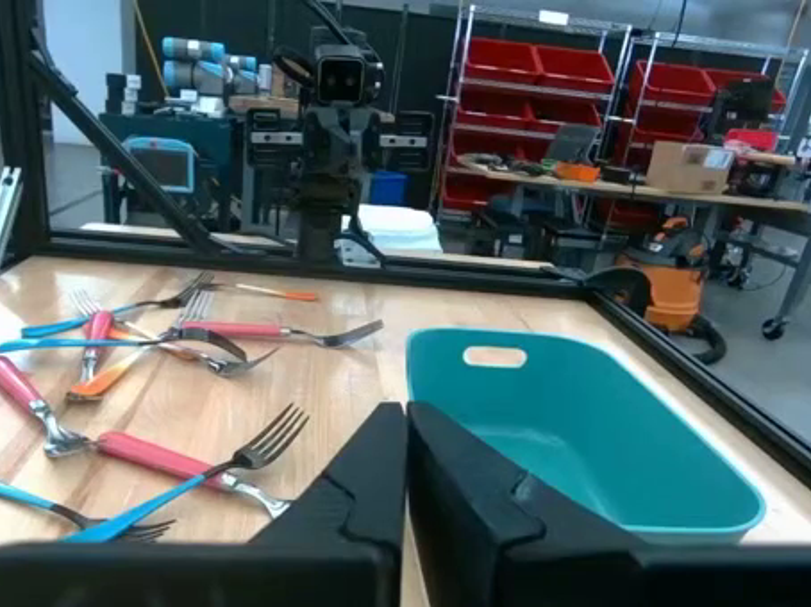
Need to move the gripper away from the red handle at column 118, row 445 — which way sideways should it go?

right

Lateral alignment with the teal bin at column 560, row 409: which direction should the gripper move?

right

Suppose the gripper extends 0.15m forward. Do the fingertips end up beyond the point level with the teal bin at column 560, row 409?

no

